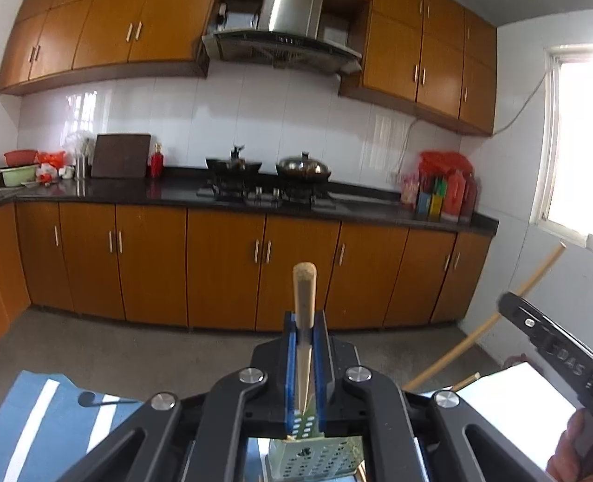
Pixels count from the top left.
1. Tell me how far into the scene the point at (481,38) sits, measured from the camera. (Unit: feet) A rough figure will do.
5 feet
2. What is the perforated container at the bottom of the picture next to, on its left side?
It is next to a blue and white striped cloth.
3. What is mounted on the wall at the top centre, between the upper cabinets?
A range hood
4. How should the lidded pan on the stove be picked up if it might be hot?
Use oven mitts and keep it level so that the lid doesn't slide off.
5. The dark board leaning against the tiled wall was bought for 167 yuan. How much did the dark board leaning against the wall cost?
The dark board cost 167 yuan.
